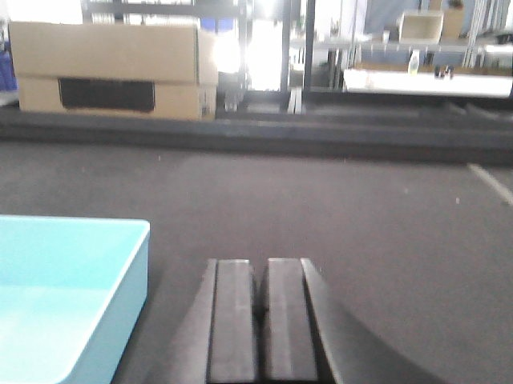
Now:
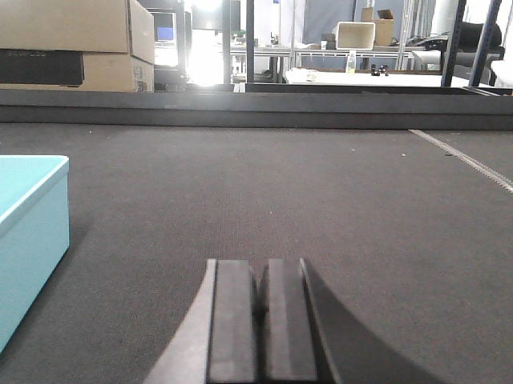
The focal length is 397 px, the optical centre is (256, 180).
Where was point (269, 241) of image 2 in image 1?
hidden
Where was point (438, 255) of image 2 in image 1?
[477, 336]
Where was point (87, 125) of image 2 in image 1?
[156, 148]
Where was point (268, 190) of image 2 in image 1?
[319, 240]
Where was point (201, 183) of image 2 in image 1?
[257, 228]
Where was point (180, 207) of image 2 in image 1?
[239, 257]
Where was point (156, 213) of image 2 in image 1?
hidden
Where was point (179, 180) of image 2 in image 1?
[238, 223]
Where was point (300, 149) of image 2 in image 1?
[352, 187]
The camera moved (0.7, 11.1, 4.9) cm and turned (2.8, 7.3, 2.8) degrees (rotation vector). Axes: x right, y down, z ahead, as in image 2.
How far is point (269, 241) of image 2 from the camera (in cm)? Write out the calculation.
In image 1: hidden, so can't triangulate
Depth ~ 45.9 cm
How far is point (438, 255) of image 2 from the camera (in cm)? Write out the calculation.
In image 1: (477, 336)
Lens distortion: small
Without the rotation = (477, 336) rotated by (-2.8, -7.3, -2.8) degrees = (426, 339)
Parallax in y = 339 - 255 = 84 px
Pixels from centre = 339 - 180 = 159 px
Depth = (focal length * move down - pixels from centre * move ahead) / parallax = (397 * 11.1 - 159 * 4.9) / 84 = (4406.7 - 779.1) / 84 = 3627.6 / 84 = 43.2 cm
